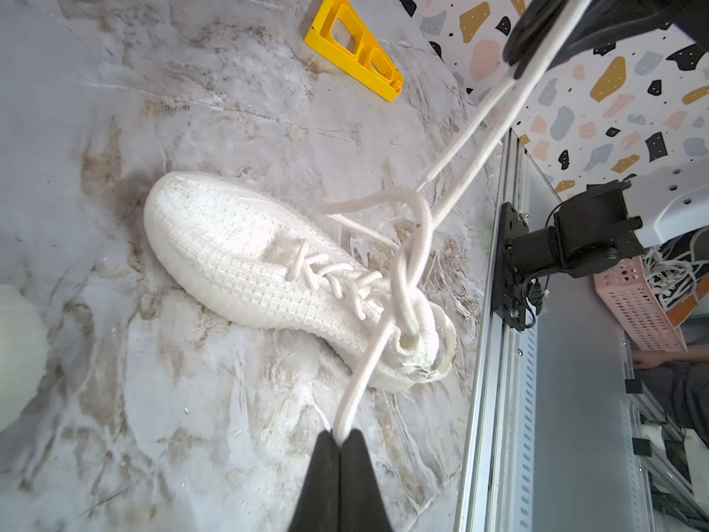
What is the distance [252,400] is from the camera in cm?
19.5

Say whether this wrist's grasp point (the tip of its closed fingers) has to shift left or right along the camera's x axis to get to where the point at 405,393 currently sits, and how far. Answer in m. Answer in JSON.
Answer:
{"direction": "right", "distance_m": 0.052}

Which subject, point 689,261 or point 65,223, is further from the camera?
point 689,261

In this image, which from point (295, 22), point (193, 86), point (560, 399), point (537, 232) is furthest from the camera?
point (560, 399)

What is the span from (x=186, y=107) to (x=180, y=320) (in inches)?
5.87

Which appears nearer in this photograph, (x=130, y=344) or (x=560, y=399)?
(x=130, y=344)

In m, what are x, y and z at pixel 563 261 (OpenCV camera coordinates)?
(0.268, -0.005, 0.399)

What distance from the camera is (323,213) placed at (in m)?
0.27

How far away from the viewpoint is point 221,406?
0.18 metres

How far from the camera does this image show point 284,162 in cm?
26.3

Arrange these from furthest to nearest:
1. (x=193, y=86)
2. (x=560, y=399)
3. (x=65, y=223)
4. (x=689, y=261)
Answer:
(x=689, y=261) → (x=560, y=399) → (x=193, y=86) → (x=65, y=223)

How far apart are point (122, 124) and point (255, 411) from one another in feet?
0.65

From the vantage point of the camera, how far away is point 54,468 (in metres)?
0.13

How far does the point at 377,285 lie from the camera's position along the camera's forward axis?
0.20 m

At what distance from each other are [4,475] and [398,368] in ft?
0.69

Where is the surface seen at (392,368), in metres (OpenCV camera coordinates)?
(0.027, 0.071, 0.220)

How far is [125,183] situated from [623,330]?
3.289 ft

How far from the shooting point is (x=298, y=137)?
0.926 ft

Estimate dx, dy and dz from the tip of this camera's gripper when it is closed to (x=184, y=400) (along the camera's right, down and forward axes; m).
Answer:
(-0.098, 0.021, 0.078)

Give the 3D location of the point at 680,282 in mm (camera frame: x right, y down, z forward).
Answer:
(697, 33, 674)

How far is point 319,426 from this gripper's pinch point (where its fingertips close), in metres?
0.14

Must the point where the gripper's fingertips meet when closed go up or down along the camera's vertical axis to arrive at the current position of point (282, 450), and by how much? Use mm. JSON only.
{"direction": "down", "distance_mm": 64}

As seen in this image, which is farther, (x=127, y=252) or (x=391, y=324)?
(x=127, y=252)

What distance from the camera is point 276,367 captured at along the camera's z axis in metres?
0.21

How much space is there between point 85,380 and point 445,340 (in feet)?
0.76

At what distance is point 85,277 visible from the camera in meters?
0.16

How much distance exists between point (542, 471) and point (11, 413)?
1.655 ft
